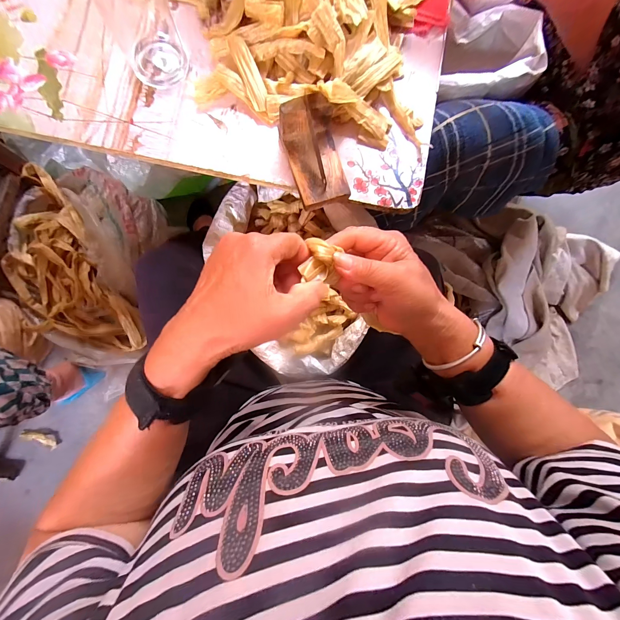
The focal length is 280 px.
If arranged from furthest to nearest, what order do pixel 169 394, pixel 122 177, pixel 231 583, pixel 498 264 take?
pixel 122 177 > pixel 498 264 > pixel 169 394 > pixel 231 583

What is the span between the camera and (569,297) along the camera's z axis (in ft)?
2.65

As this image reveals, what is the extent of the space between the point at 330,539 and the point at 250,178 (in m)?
0.37

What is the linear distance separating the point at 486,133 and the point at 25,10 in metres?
0.63

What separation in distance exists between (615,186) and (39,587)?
138.5 centimetres

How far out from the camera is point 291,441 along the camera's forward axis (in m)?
0.22

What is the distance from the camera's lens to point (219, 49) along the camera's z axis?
35.8cm

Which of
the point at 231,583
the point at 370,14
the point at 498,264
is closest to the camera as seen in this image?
the point at 231,583

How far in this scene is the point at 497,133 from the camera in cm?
42.9

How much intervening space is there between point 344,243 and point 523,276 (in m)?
0.70

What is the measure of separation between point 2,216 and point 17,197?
5.3 cm

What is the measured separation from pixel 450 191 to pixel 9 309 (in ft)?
3.30

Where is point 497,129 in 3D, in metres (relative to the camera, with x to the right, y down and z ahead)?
(0.283, -0.272, 0.427)

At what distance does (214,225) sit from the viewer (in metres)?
0.44

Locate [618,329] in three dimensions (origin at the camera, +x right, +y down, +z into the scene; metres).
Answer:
(0.919, 0.059, 0.843)

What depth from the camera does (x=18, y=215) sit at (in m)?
0.63

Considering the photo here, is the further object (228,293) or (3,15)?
(3,15)

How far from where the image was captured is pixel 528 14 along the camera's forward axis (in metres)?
0.49

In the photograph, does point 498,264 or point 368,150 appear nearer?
point 368,150

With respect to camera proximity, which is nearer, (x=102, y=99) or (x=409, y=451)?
(x=409, y=451)

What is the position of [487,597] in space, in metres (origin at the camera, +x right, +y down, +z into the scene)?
(0.080, 0.130, 0.128)

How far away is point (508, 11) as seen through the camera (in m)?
0.51

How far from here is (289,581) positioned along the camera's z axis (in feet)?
0.45
